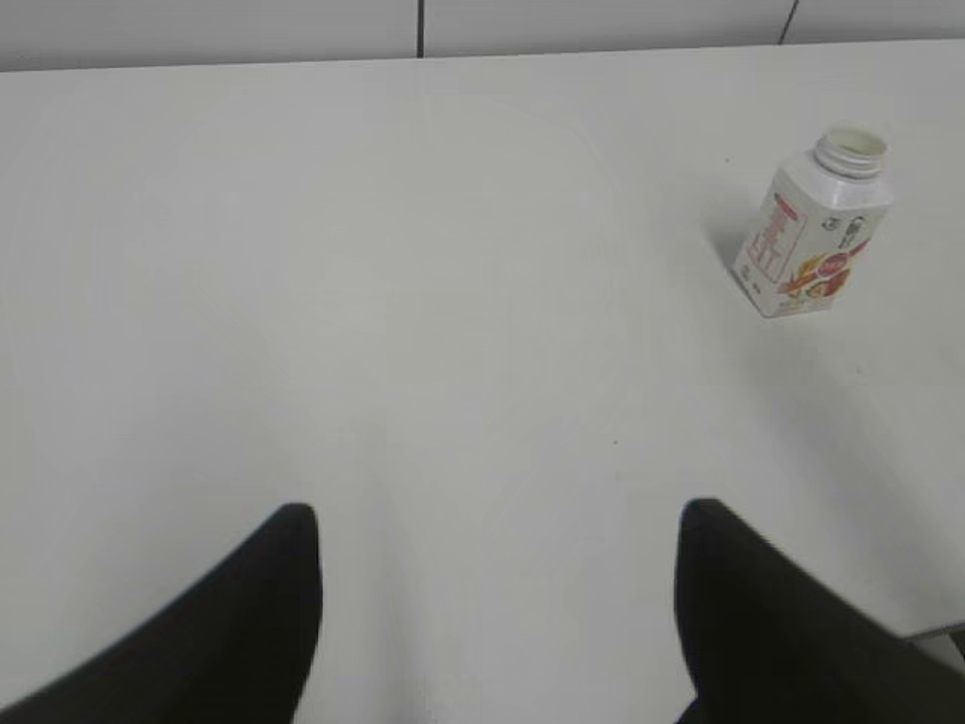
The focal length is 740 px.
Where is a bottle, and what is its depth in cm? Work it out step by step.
Position in the image: (814, 227)
Opposite edges: (770, 316), (860, 130)
Apparent span = √((860 − 770)² + (316 − 130)²) = 207 px
True span ≈ 11.7 cm
Depth = focal length × true span / apparent span = 740 × 11.7 / 207 = 41.8 cm
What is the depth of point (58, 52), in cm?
63.5
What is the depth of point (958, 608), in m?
0.34
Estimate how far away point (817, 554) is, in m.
0.36
